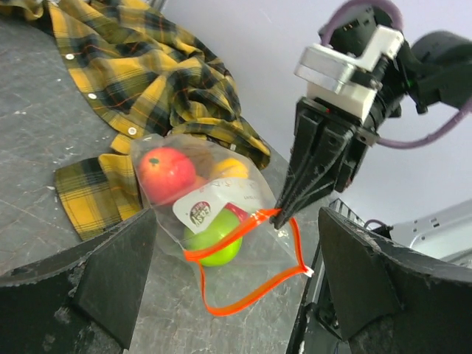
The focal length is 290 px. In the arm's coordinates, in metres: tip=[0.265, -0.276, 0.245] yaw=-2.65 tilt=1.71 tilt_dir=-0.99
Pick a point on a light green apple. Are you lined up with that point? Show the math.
Light green apple: at (225, 223)
Where the gripper would land if it went straight down: (108, 352)
Offset right in the picture ≈ 0.048 m
Offset up in the picture ≈ 0.085 m
Picture right, in the arm's axes = (cos(yaw), sin(yaw)) = (cos(-2.65), sin(-2.65)) = (-0.882, -0.472)
Picture up, in the arm's axes = (-sin(yaw), cos(yaw)) = (0.472, -0.882)
Move = offset right × picture right + offset up × picture up = 0.048 × (-0.882, -0.472) + 0.085 × (0.472, -0.882) = (-0.002, -0.098) m
Goal = tip + move = (0.265, -0.276) + (-0.002, -0.098) = (0.263, -0.374) m
Distance to move = √((-0.002)² + (-0.098)²) = 0.098 m
Lined up (within 0.02 m)? 0.098 ≥ 0.02, so no
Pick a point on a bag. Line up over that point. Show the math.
Bag: at (210, 198)
Where the gripper would land if it went straight down: (108, 352)
Offset right in the picture ≈ 0.028 m
Offset up in the picture ≈ 0.107 m
Picture right, in the arm's axes = (cos(yaw), sin(yaw)) = (cos(-2.65), sin(-2.65)) = (-0.882, -0.472)
Picture up, in the arm's axes = (-sin(yaw), cos(yaw)) = (0.472, -0.882)
Move = offset right × picture right + offset up × picture up = 0.028 × (-0.882, -0.472) + 0.107 × (0.472, -0.882) = (0.026, -0.108) m
Goal = tip + move = (0.265, -0.276) + (0.026, -0.108) = (0.291, -0.384) m
Distance to move = √(0.026² + (-0.108)²) = 0.111 m
Already lined up (within 0.02 m)? 0.111 ≥ 0.02, so no
